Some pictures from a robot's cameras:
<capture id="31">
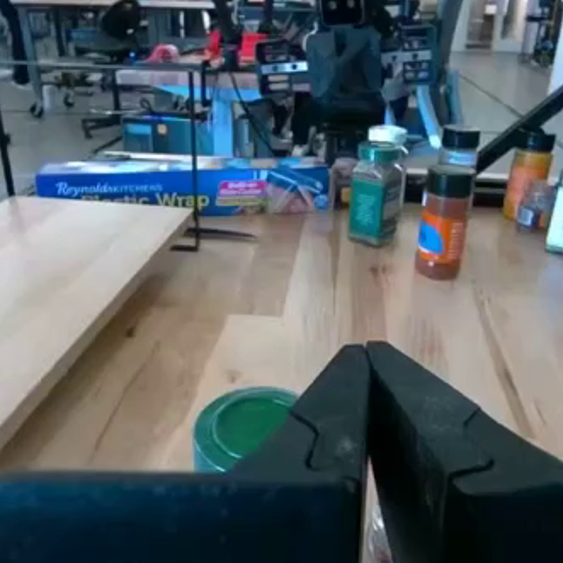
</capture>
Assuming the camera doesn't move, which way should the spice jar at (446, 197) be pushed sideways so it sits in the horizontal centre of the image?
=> Left.
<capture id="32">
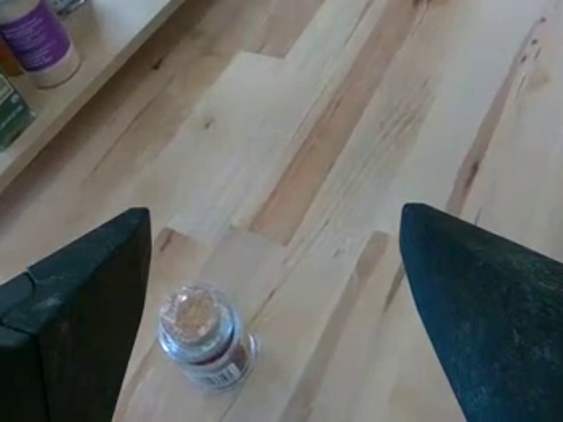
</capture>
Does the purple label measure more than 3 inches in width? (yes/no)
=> No.
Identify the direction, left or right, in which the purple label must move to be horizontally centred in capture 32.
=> Right.
